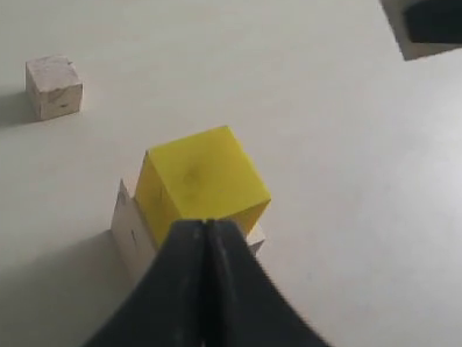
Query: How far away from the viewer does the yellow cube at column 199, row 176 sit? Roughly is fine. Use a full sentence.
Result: The yellow cube at column 199, row 176 lies at roughly 35 centimeters from the camera.
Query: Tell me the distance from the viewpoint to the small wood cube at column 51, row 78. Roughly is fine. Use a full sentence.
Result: The small wood cube at column 51, row 78 has a depth from the camera of 50 centimeters.
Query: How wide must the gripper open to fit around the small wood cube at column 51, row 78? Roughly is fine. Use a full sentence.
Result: The breadth of the small wood cube at column 51, row 78 is about 5 centimeters.
